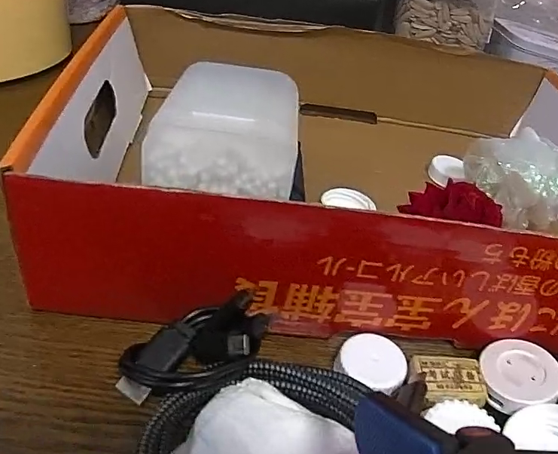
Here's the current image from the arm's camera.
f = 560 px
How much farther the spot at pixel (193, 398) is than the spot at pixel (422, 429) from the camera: 0.073 m.
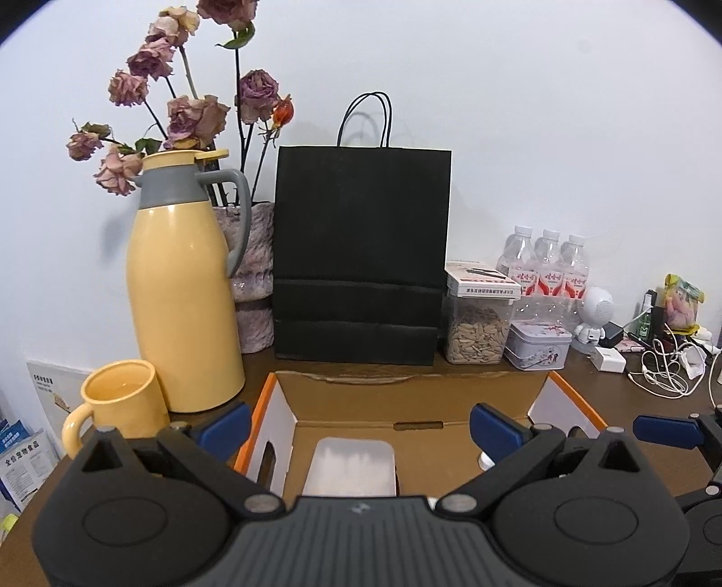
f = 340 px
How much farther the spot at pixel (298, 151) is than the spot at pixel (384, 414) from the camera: 0.061 m.
